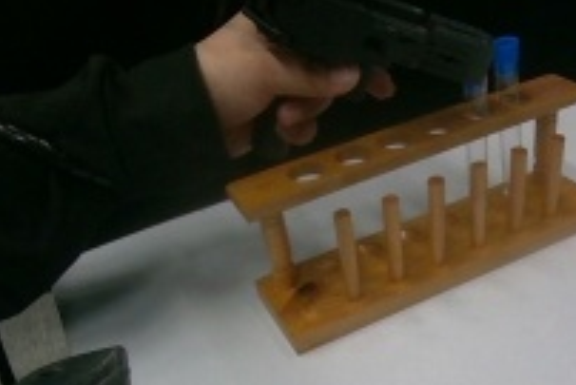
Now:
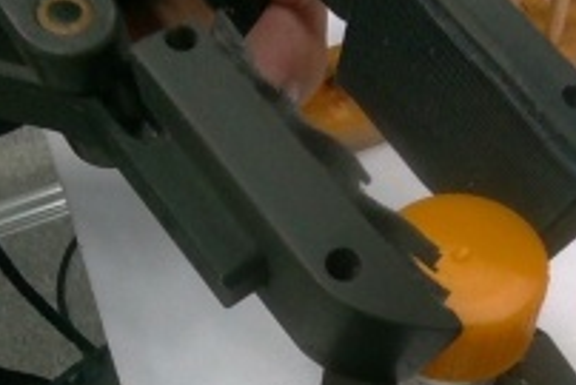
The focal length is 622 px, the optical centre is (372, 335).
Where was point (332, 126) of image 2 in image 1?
[302, 328]
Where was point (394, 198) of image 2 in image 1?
[359, 379]
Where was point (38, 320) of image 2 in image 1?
out of view
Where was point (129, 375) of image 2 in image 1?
out of view
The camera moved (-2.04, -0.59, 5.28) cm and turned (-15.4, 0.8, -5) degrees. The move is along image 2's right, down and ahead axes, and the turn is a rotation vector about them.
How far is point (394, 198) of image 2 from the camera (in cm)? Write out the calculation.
Match in image 1: (359, 379)
Lens distortion: small
Without the rotation = (359, 379) rotated by (15.4, -0.8, 5) degrees = (354, 209)
Shift in x = 354 - 394 = -40 px
Pixels from centre = 354 - 372 = -18 px
Depth = (focal length * move right - pixels from centre * move ahead) / shift = (622 * (-2.04) - (-18) * 5.28) / (-40) = (-1268.88 - (-95.04)) / (-40) = -1173.84 / (-40) = 29.3 cm
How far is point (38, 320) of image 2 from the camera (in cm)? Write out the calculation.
Match in image 1: out of view, so can't triangulate
Depth by eye ≈ 105.1 cm
